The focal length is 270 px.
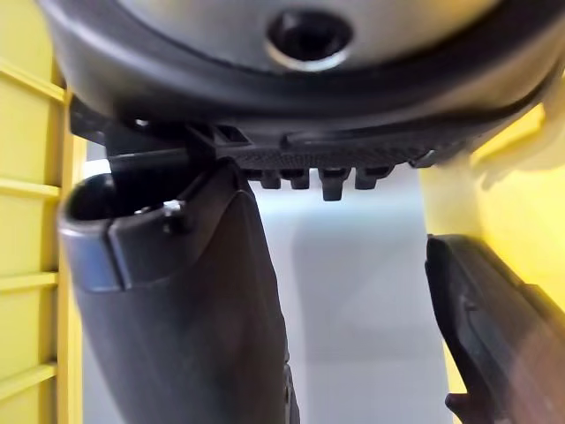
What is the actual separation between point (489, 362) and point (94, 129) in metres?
0.130

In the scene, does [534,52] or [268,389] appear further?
[268,389]

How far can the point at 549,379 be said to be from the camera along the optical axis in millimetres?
66

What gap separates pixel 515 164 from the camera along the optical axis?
0.089 metres

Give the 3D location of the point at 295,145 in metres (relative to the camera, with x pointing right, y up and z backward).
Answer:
(0.002, 0.019, -0.074)

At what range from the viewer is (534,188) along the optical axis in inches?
3.35

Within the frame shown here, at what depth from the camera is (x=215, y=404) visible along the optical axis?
0.065 m

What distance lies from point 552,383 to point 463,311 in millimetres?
27

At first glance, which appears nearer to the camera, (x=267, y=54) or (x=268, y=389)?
(x=267, y=54)

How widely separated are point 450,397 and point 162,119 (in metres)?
0.139

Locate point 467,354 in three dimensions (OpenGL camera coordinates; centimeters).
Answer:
(6.0, -4.7, -8.9)

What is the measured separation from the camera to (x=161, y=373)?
0.190 feet

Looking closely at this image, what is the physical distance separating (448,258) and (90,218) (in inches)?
4.39

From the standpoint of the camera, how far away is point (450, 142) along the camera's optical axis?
0.228ft

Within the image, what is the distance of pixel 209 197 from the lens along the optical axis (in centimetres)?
6.2

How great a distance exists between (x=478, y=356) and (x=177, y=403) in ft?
0.293

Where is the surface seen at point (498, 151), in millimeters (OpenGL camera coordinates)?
(72, 22, -91)

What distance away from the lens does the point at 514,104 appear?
63 mm

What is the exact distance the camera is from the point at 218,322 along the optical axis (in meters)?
0.060

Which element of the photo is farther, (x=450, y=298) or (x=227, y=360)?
(x=450, y=298)
